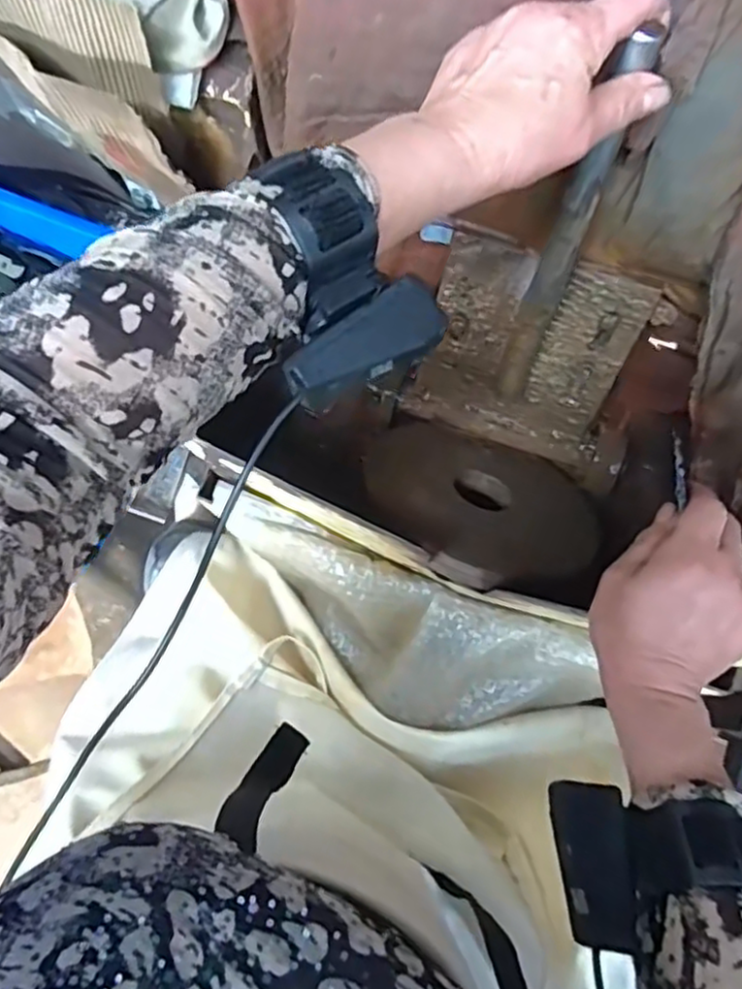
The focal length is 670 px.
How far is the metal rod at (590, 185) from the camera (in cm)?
44.4
